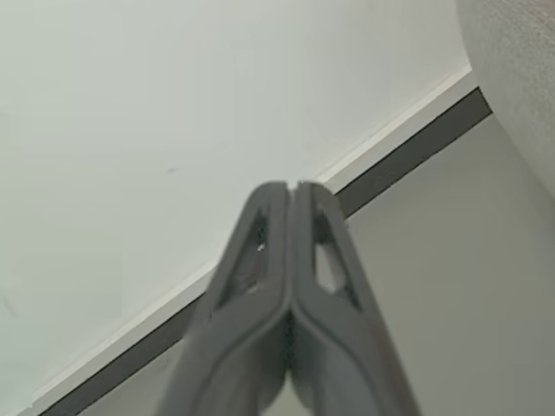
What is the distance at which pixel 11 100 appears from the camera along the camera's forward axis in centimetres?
69.2

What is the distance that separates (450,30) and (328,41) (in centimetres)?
13.1

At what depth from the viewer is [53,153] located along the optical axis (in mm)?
737

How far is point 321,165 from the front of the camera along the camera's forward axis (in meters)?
0.790

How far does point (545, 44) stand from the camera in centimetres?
30.9

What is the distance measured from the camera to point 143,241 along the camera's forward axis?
0.825 m

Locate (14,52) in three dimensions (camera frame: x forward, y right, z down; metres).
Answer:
(0.663, -0.257, -0.153)

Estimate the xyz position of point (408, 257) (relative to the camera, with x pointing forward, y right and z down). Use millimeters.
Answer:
(745, 142, 53)

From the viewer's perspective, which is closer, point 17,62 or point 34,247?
point 17,62

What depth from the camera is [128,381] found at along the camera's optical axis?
95.1cm

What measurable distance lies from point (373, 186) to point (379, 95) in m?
0.119

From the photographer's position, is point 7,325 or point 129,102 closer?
point 129,102

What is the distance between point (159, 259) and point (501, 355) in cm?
42.3

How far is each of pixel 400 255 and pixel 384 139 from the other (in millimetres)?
133

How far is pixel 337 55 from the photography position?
2.325ft

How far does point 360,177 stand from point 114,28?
324 millimetres

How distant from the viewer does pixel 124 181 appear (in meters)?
0.769

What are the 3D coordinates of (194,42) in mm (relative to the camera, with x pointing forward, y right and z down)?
(679, -85, -167)

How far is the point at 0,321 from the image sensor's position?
2.862 feet

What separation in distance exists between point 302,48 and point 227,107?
10.3 cm
